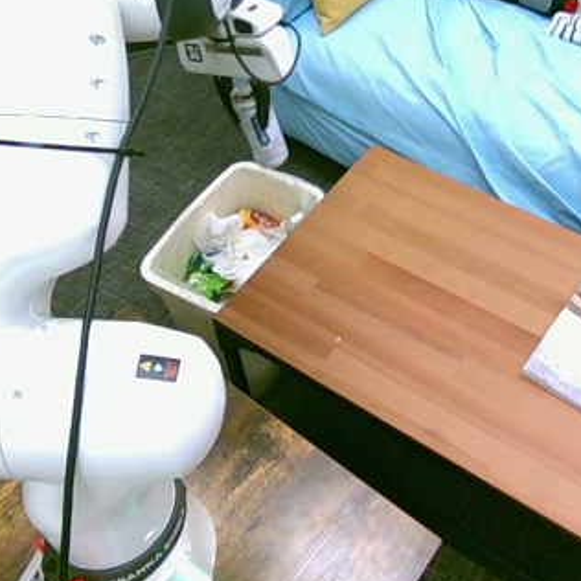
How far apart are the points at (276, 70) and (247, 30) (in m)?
0.073
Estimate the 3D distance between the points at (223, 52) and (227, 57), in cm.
1.0
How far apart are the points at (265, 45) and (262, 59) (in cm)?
3.5
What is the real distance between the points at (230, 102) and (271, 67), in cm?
13.0
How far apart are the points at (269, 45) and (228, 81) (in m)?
0.140
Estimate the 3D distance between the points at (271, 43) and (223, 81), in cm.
14.6
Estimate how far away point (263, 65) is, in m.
1.071
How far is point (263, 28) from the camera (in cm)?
102.3
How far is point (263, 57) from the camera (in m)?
1.062
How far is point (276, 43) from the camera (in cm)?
104.1
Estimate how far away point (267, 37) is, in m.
1.031
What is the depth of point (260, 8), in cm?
103.8
